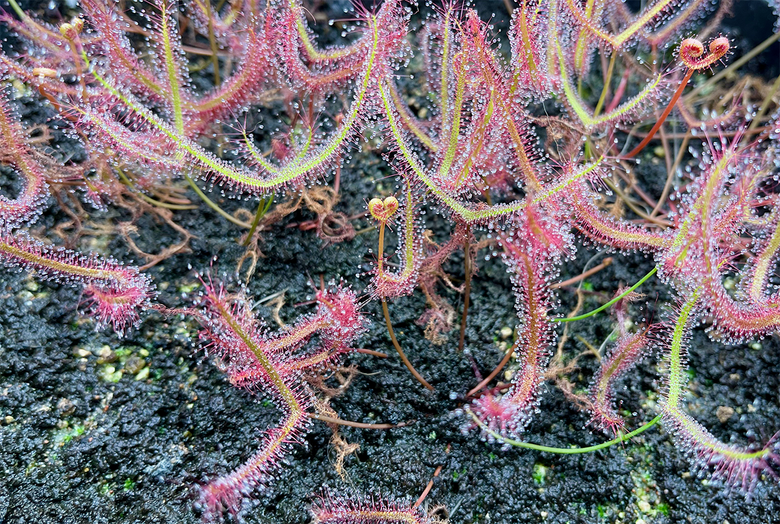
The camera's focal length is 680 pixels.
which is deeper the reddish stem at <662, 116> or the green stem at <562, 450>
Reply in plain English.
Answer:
The reddish stem is further.
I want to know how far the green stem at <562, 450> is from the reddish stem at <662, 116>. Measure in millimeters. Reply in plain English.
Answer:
The distance is about 80 millimeters.
